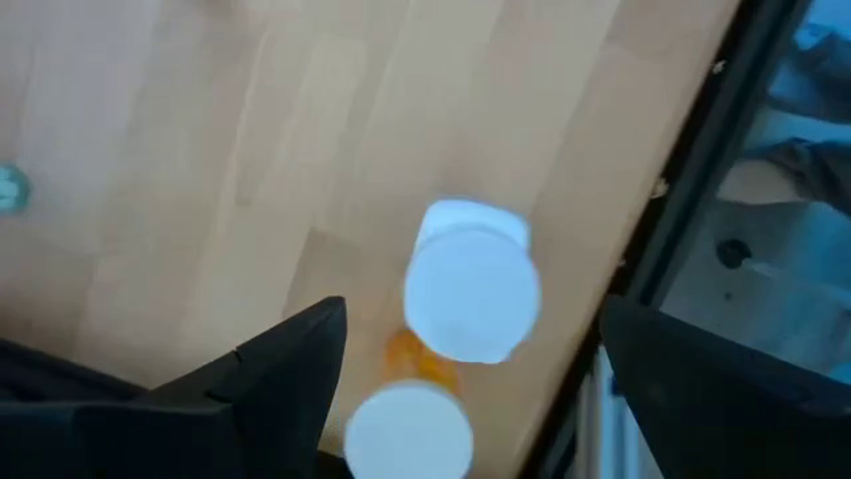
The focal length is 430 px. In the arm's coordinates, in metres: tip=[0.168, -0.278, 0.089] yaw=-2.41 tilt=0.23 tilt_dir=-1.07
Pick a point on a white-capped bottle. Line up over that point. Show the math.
White-capped bottle: pixel (472, 296)
Going straight down, the gripper lands at: (462, 305)
Offset right in the image ≈ 0.003 m
Offset up in the image ≈ 0.003 m
Image right, in the arm's axes = (cos(yaw), sin(yaw)) = (cos(-2.41), sin(-2.41)) = (-0.744, -0.668)
Image up, in the arm's axes = (-sin(yaw), cos(yaw)) = (0.668, -0.744)
Move = offset right * image right + offset up * image up = 0.003 * (-0.744, -0.668) + 0.003 * (0.668, -0.744) = (0.000, -0.004) m
Target = tip + move = (0.168, -0.278) + (0.000, -0.004) = (0.168, -0.282) m
Distance to move = sqrt(0.000^2 + (-0.004)^2) = 0.004 m
Lined up already (within 0.02 m)? 0.004 < 0.02, so yes
